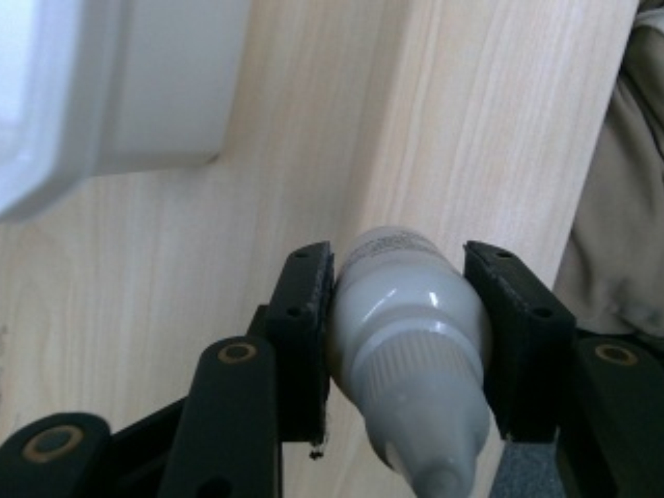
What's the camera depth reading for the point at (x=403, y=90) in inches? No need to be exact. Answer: Maybe 8 inches.
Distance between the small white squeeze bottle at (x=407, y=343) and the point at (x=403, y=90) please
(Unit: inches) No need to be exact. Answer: About 6 inches, straight-line.
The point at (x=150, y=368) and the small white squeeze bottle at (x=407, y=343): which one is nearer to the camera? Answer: The small white squeeze bottle at (x=407, y=343).
